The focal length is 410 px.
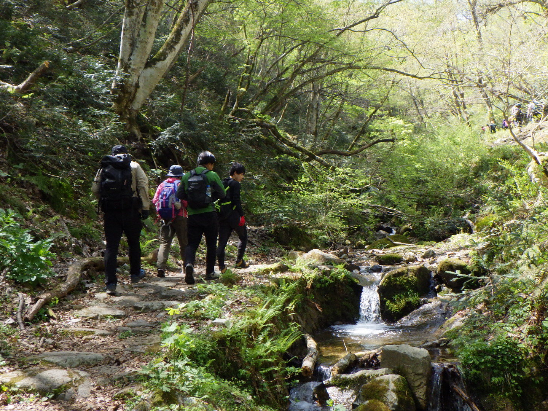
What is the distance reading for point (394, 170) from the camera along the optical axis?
56.9 ft

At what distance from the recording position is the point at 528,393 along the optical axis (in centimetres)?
538

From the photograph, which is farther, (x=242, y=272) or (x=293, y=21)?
(x=293, y=21)

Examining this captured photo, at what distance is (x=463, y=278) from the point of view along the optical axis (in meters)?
8.56

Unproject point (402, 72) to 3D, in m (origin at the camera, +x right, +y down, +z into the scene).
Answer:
(3.96, -4.09, 12.62)

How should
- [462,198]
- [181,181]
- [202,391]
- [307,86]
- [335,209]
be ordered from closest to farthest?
[202,391] → [181,181] → [335,209] → [462,198] → [307,86]

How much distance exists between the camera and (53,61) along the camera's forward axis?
974 centimetres

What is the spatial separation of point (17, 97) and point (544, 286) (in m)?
9.33

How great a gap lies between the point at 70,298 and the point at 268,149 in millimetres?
11435

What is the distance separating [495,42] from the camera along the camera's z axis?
14.6 metres

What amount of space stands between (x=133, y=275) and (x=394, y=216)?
13749 millimetres

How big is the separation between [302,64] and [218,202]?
379 inches

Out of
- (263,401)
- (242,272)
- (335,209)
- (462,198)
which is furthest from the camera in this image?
(462,198)

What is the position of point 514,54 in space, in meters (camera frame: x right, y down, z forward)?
(6.33, -3.96, 10.67)

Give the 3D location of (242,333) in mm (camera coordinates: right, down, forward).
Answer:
(-327, 1331, 4337)

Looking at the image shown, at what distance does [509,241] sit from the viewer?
710cm

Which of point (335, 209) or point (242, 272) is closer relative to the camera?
point (242, 272)

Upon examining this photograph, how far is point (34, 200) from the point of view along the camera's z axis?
288 inches

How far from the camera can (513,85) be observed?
10.9 m

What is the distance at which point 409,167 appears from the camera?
17.5 metres

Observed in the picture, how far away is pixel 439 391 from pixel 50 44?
1090cm

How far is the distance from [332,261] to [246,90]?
8.40 meters

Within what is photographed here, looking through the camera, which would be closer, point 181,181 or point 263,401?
point 263,401
